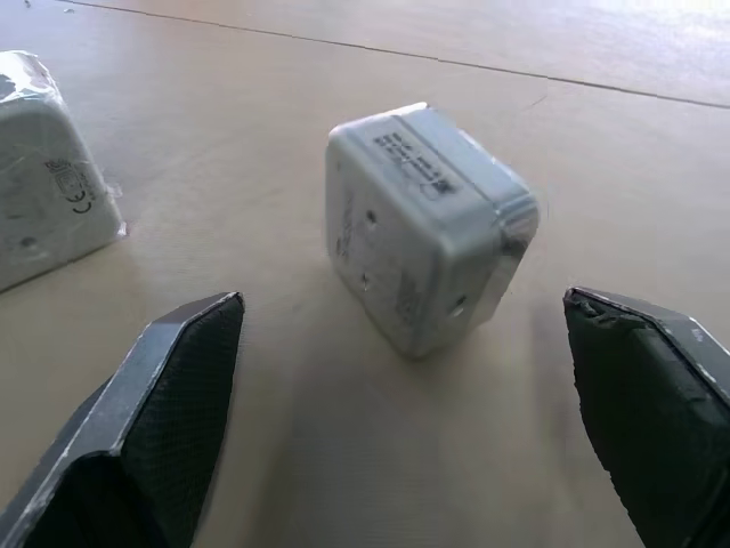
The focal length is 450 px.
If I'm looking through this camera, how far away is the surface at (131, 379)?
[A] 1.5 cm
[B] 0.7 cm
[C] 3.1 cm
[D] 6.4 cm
D

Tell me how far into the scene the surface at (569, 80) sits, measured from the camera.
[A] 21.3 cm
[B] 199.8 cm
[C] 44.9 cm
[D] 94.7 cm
A

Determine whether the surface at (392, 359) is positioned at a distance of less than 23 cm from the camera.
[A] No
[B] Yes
B

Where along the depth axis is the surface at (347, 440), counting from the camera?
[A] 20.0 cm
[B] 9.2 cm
B

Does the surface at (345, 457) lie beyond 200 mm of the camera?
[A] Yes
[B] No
B

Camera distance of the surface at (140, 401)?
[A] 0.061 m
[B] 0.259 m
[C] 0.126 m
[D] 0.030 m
A

